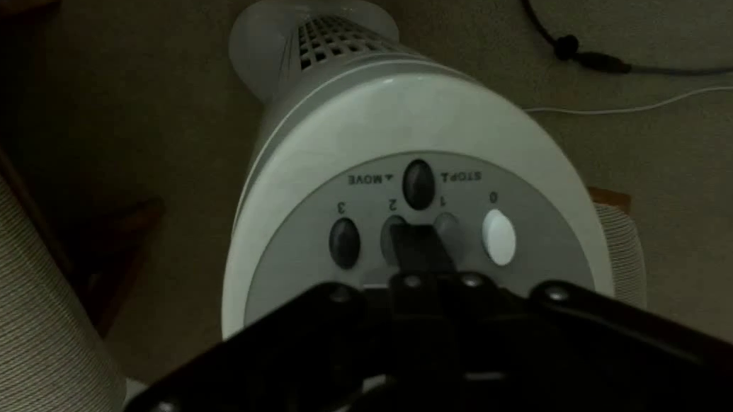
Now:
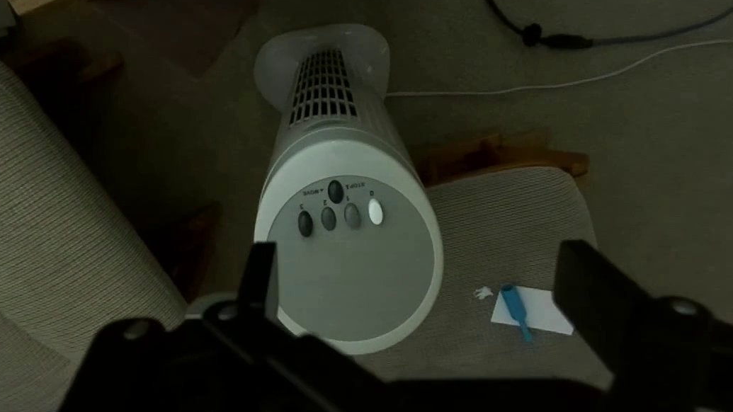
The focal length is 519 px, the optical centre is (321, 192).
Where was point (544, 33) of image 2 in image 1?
[580, 48]
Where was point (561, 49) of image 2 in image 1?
[593, 70]
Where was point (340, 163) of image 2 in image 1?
[436, 125]
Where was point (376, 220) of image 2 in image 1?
[500, 256]
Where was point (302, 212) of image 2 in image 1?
[342, 219]
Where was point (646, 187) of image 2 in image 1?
[657, 243]
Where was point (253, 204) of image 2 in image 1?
[204, 207]
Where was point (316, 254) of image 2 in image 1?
hidden
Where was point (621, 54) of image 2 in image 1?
[657, 86]
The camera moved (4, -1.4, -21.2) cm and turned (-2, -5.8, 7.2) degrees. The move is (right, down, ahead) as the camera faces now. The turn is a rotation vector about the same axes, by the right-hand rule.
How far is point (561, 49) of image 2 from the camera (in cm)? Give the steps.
In image 1: (593, 70)
Lens distortion: small
Without the rotation = (593, 70) rotated by (2, 5.8, -7.2) degrees = (647, 4)
Disparity in x = 647 - 561 = 86 px
Pixels from centre = 647 - 321 = 326 px
Depth = (focal length * move right - pixels from centre * move ahead) / disparity = (519 * 4 - 326 * (-21.2)) / 86 = (2076 - (-6911.2)) / 86 = 8987.2 / 86 = 104.5 cm
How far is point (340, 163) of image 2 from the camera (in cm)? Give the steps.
In image 1: (436, 125)
Lens distortion: small
Without the rotation = (436, 125) rotated by (2, 5.8, -7.2) degrees = (482, 87)
Disparity in x = 482 - 340 = 142 px
Pixels from centre = 482 - 321 = 161 px
Depth = (focal length * move right - pixels from centre * move ahead) / disparity = (519 * 4 - 161 * (-21.2)) / 142 = (2076 - (-3413.2)) / 142 = 5489.2 / 142 = 38.7 cm
